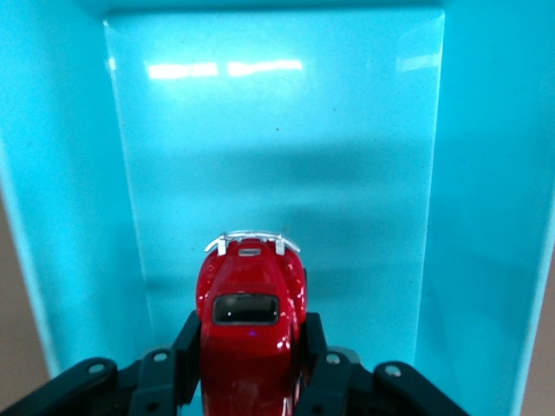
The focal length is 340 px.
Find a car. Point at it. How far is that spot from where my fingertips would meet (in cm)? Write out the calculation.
Where the fingertips would meet: at (257, 331), depth ≈ 16.4 cm
Car: at (251, 286), depth ≈ 13.0 cm
Ahead = object depth - fingertip depth = 13.0 - 16.4 = -3.4 cm
Right of the fingertips ≈ 0.0 cm
Down from the fingertips ≈ -3.0 cm
Total distance = √(ahead² + right² + down²) = √((-3.4)² + 0.0² + (-3.0)²) = 4.5 cm
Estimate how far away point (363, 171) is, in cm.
24.8
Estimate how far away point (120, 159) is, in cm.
23.0
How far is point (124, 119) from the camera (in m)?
0.23
